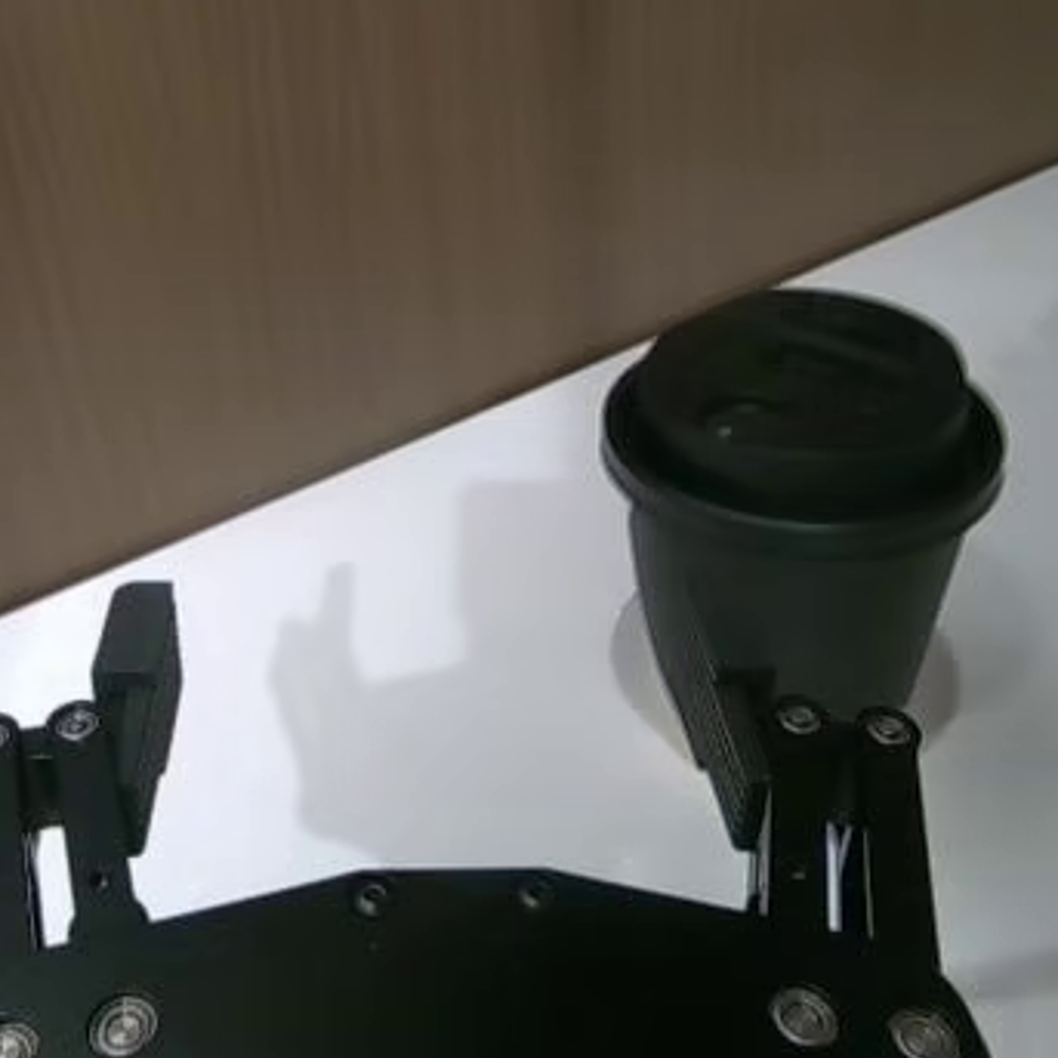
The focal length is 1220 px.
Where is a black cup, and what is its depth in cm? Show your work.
Position in the image: (800, 439)
Endpoints: (634, 548), (1005, 454)
Span in pixels = √((1005 - 634)² + (548 - 454)²) = 383 px
Actual span ≈ 8.3 cm
Distance = focal length · actual span / span in pixels = 1220 · 8.3 / 383 = 26.4 cm
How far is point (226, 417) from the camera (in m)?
0.414
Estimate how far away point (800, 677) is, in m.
0.283
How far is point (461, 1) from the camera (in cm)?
39.9
